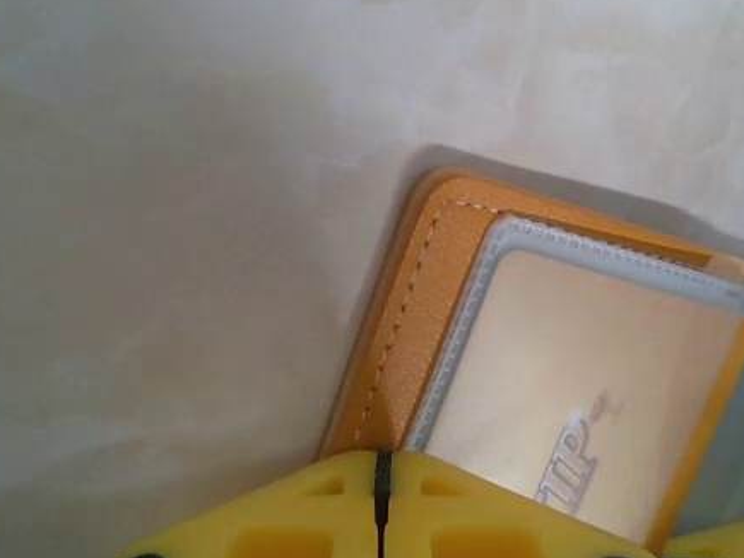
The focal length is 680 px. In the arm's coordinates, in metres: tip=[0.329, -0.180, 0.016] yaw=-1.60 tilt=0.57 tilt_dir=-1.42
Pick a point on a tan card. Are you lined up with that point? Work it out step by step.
Tan card: at (596, 379)
Going straight down, the gripper lands at: (367, 469)
Error right in the picture ≈ 0.035 m
Error up in the picture ≈ 0.009 m
Picture right, in the arm's axes = (cos(yaw), sin(yaw)) = (cos(-1.60), sin(-1.60)) = (-0.029, -1.000)
Picture up, in the arm's axes = (-sin(yaw), cos(yaw)) = (1.000, -0.029)
Move = error right × picture right + error up × picture up = 0.035 × (-0.029, -1.000) + 0.009 × (1.000, -0.029) = (0.008, -0.035) m
Goal = tip + move = (0.329, -0.180) + (0.008, -0.035) = (0.337, -0.215) m
Distance to move = √(0.008² + (-0.035)²) = 0.036 m
Lined up (within 0.02 m)? 0.036 ≥ 0.02, so no
